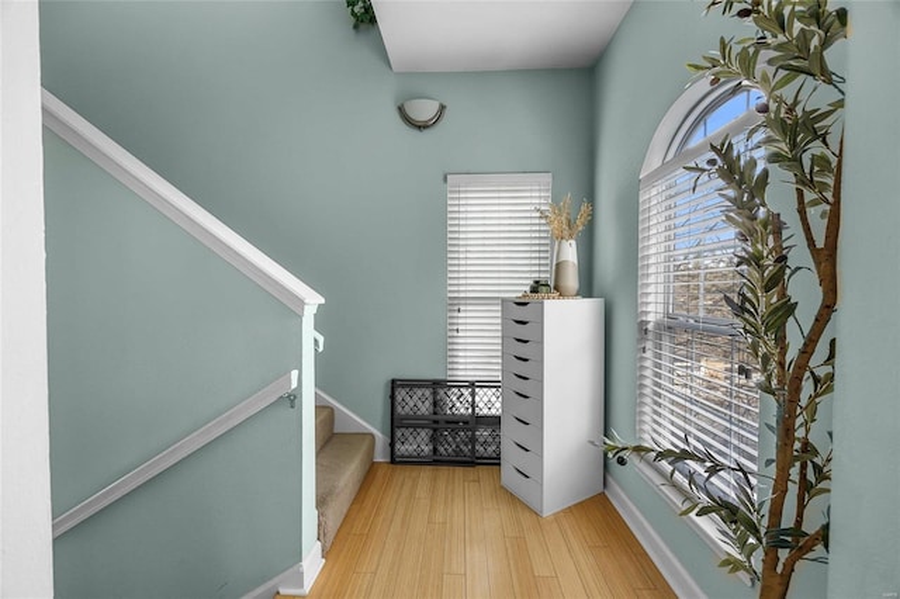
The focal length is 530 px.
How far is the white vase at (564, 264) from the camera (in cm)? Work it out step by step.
Edge pixels: (566, 239), (566, 296)
Actual size: about 33.3 cm
Size in pixels = 296 - 239 = 57 px
Depth = focal length * actual size / size in pixels = 530 * 33.3 / 57 = 309.6 cm
